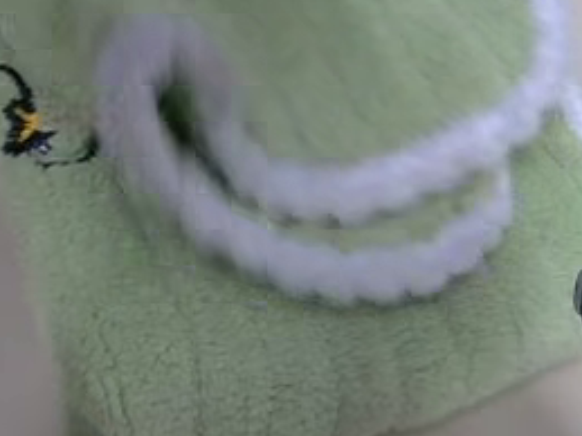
How far is it from the towel at x=331, y=109 over to the surface at x=315, y=124 in cm?
0.6
Camera-to-towel at x=331, y=109 range in cm?
16.3
What distance is the surface at x=326, y=43 from the camera at in cm?
17.4
Between the surface at x=459, y=93 and the surface at x=326, y=43, how far is it in cm?
2.7
